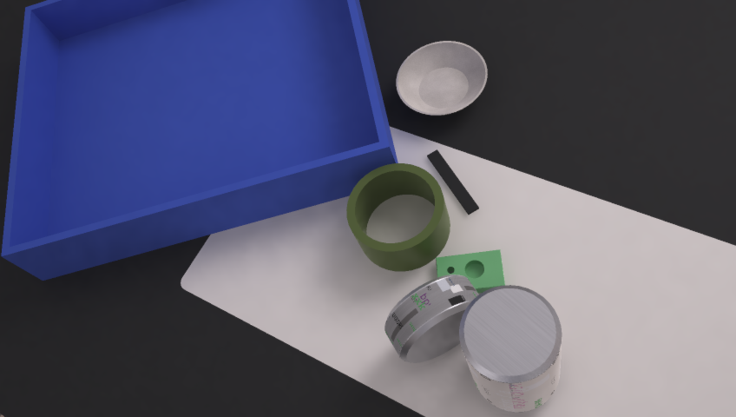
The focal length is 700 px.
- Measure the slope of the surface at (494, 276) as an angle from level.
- about 0 deg
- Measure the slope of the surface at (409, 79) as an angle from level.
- about 41 deg
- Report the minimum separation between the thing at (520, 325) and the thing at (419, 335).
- about 0.3 inches
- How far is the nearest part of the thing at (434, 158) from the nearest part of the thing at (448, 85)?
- about 1.4 inches
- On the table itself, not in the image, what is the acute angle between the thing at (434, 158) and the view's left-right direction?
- about 62 deg
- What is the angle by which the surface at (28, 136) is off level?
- about 90 deg
